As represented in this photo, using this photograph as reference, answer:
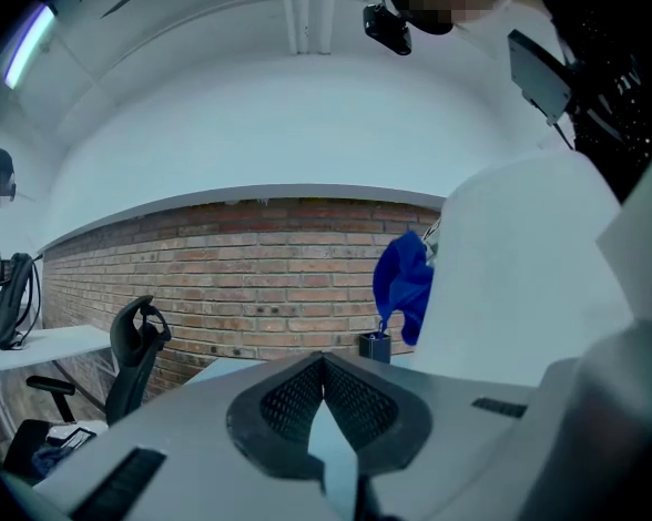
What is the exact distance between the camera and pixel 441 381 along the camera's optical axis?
5.4cm

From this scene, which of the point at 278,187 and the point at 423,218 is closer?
the point at 278,187

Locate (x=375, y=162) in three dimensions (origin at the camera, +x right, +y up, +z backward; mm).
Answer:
(204, 407, -627)

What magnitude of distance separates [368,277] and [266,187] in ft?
1.779

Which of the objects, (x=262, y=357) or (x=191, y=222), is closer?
(x=262, y=357)

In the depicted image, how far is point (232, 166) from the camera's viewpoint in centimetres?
58.0

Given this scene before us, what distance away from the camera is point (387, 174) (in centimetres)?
62.2

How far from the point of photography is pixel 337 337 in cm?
63.5

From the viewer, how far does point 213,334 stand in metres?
0.593

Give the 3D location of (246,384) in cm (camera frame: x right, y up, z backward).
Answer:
(-3.6, -5.7, -6.1)

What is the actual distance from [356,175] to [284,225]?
356mm

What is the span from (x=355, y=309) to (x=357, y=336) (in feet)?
0.367

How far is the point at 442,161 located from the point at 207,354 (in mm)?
1423

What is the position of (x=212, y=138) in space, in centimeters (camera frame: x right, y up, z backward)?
(-53.1, 58.8, -60.2)

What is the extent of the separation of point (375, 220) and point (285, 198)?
41.2 centimetres

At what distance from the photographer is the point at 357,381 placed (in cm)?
6.9

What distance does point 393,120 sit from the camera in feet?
2.268

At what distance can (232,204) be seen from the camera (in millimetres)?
693

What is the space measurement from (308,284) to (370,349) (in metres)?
0.338

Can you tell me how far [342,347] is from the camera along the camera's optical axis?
2.064ft
